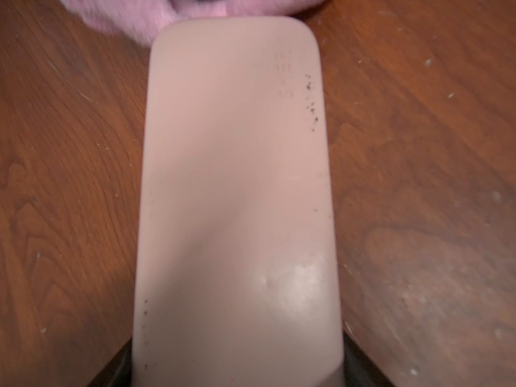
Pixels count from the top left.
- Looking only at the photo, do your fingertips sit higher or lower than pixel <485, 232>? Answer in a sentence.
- In the photo, the fingertips appear lower than pixel <485, 232>.
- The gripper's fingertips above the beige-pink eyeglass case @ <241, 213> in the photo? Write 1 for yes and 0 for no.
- 0.
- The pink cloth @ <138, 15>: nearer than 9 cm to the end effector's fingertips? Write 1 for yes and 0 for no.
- 0
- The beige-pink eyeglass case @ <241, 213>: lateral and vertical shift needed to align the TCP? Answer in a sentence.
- Depth aside, aligning with the beige-pink eyeglass case @ <241, 213> needs a move of 0 cm to the right and 4 cm up.
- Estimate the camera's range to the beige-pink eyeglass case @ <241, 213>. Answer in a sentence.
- The depth at the beige-pink eyeglass case @ <241, 213> is 9 cm.
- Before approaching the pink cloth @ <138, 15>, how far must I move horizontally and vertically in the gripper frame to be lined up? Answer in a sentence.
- In the tool frame, pointing the fingers straight at the pink cloth @ <138, 15> calls for a shift of 5 cm to the left and 11 cm up.
